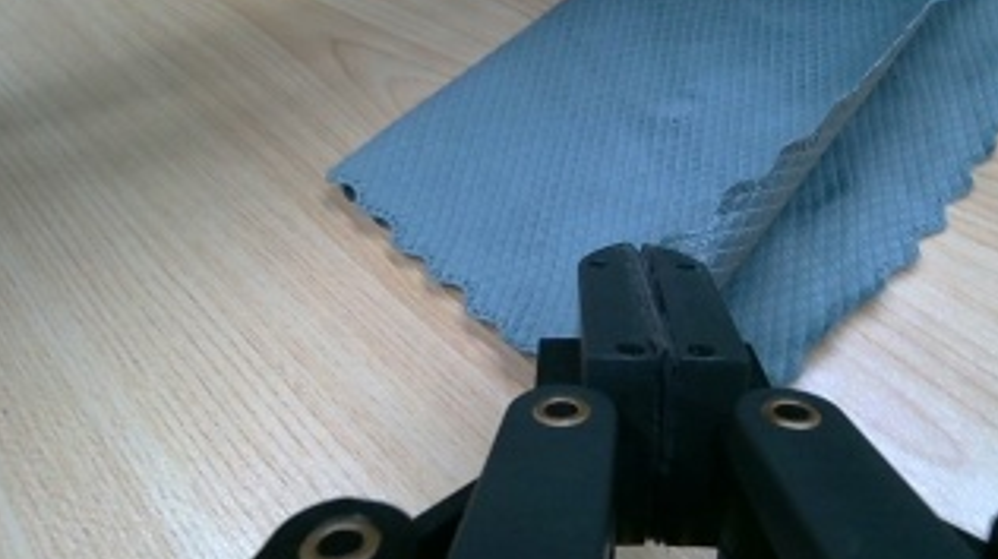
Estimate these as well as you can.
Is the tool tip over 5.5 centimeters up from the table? No.
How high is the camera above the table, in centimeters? 12.1
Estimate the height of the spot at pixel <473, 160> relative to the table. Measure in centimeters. 0.0
